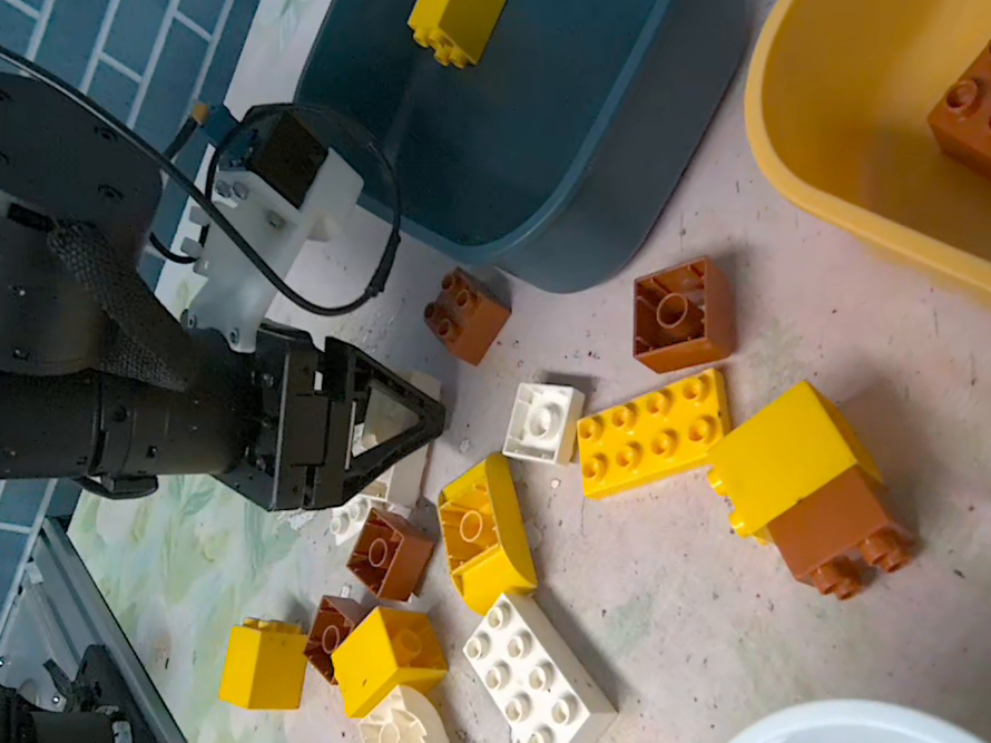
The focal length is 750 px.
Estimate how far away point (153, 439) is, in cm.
26.8
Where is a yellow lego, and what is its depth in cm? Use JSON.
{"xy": [459, 5], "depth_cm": 40.6}
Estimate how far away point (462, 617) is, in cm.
35.2
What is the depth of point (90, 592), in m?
0.63
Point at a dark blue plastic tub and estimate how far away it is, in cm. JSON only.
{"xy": [541, 144], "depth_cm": 38.0}
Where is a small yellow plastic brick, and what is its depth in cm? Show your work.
Pixel: (653, 437)
Edges: (582, 465), (727, 408)
Size in pixels = sqrt((727 - 582)**2 + (465 - 408)**2) = 156 px
Physical size ~ 6.1 cm
Distance from the camera = focal length * physical size / size in pixels = 750 * 6.1 / 156 = 29.3 cm
